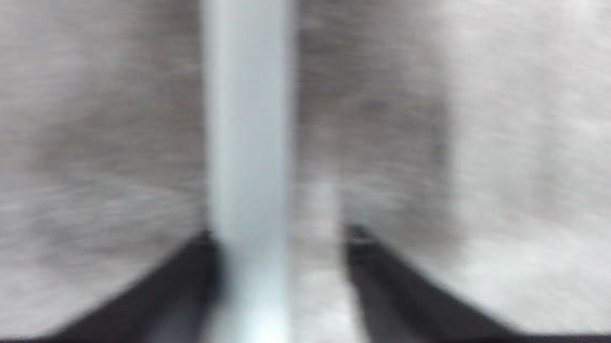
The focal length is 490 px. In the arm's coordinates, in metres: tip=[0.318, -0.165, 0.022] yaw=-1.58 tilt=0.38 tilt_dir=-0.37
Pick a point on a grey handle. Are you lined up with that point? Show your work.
Grey handle: at (247, 99)
Going straight down, the gripper lands at: (287, 261)
Gap right in the picture ≈ -0.010 m
Gap up in the picture ≈ 0.040 m
Picture right, in the arm's axes = (cos(yaw), sin(yaw)) = (cos(-1.58), sin(-1.58)) = (-0.009, -1.000)
Picture up, in the arm's axes = (-sin(yaw), cos(yaw)) = (1.000, -0.009)
Move = gap right × picture right + gap up × picture up = -0.010 × (-0.009, -1.000) + 0.040 × (1.000, -0.009) = (0.040, 0.010) m
Target = tip + move = (0.318, -0.165) + (0.040, 0.010) = (0.358, -0.155) m
Distance to move = √(0.040² + 0.010²) = 0.041 m
Lined up (within 0.02 m)? 0.041 ≥ 0.02, so no
